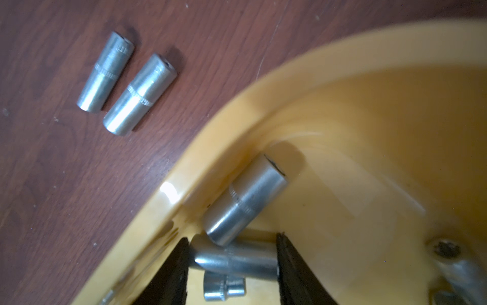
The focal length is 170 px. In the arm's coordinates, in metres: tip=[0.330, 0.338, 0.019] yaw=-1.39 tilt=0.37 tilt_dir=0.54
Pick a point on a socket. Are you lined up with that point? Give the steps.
Socket: pixel (237, 259)
Where the gripper would land: (238, 248)
Offset right in the image ≈ 0.000 m
Offset up in the image ≈ 0.000 m
Image right, in the arm's axes = (cos(yaw), sin(yaw)) = (cos(-1.39), sin(-1.39)) = (0.180, -0.984)
Image up, in the arm's axes = (-sin(yaw), cos(yaw)) = (0.984, 0.180)
Move = offset right · image right + offset up · image up = 0.000 · (0.180, -0.984) + 0.000 · (0.984, 0.180) = (0.000, 0.000) m
Target = tip + move = (0.330, 0.338) + (0.000, 0.000) = (0.330, 0.338) m
Length of the move = √(0.000² + 0.000²) = 0.000 m
Lined up (within 0.02 m)? 0.000 < 0.02, so yes
